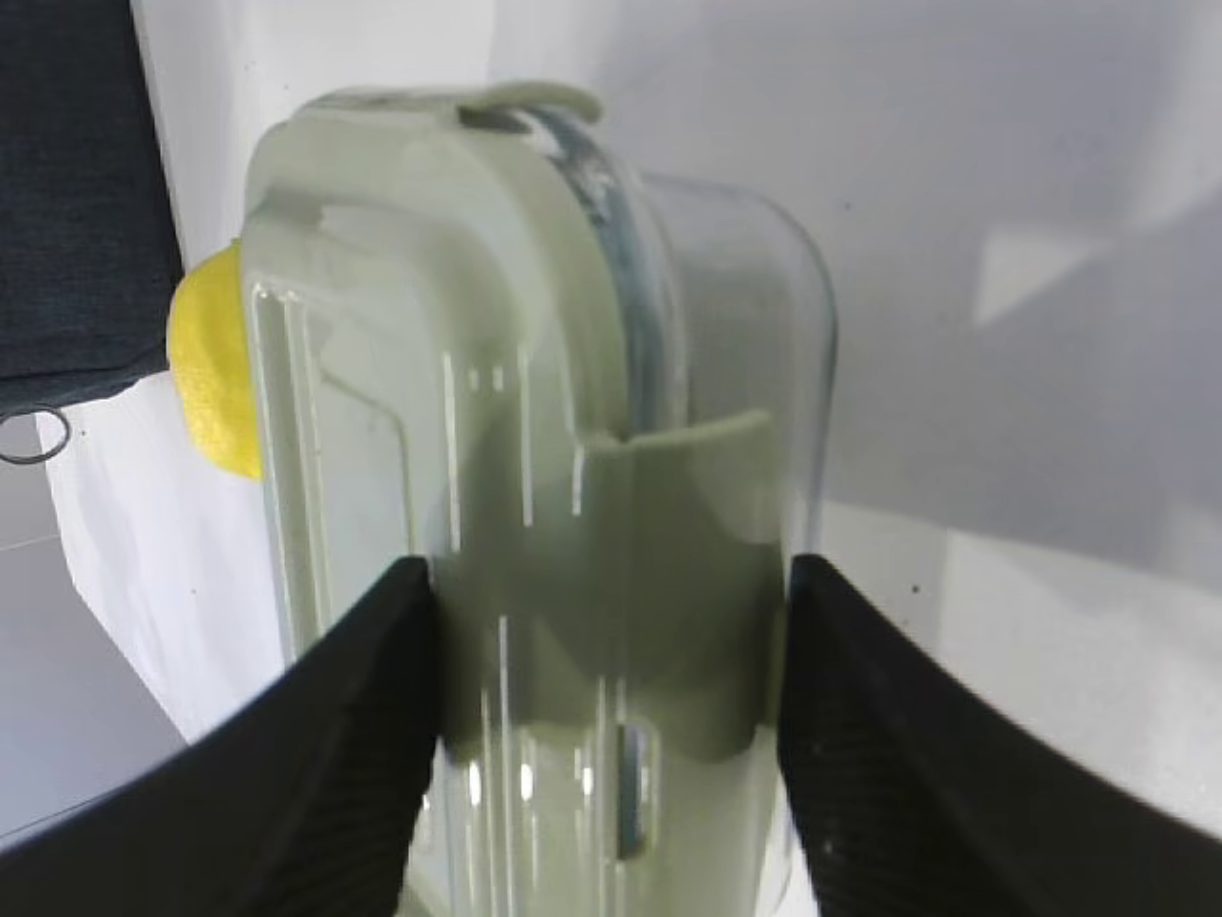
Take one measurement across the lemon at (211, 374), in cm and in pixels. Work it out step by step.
Physical span ~ 5.8 cm
Edge pixels: (200, 264), (221, 469)
Span in the image = sqrt((221 - 200)**2 + (469 - 264)**2) = 206 px
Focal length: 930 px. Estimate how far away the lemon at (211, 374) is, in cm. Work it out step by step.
Distance = focal length * physical span / span in the image = 930 * 5.8 / 206 = 26.2 cm
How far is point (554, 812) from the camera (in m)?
0.11
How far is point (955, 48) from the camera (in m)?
0.12
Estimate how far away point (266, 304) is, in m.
0.15
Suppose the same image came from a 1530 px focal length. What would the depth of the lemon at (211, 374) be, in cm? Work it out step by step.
Distance = focal length * physical span / span in the image = 1530 * 5.8 / 206 = 43.1 cm
